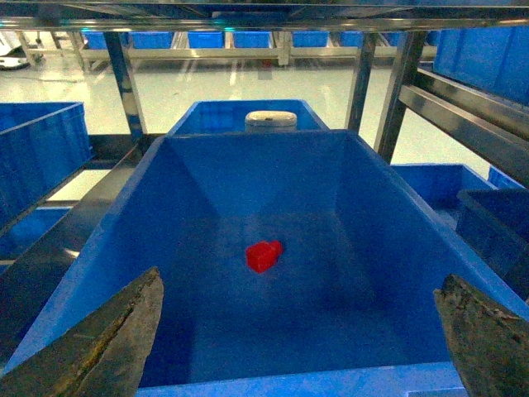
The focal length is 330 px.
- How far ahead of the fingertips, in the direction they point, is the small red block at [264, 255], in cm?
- Around 33 centimeters forward.
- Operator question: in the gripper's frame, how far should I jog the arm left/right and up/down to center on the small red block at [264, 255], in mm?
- Shift 24 millimeters left and 260 millimeters down.
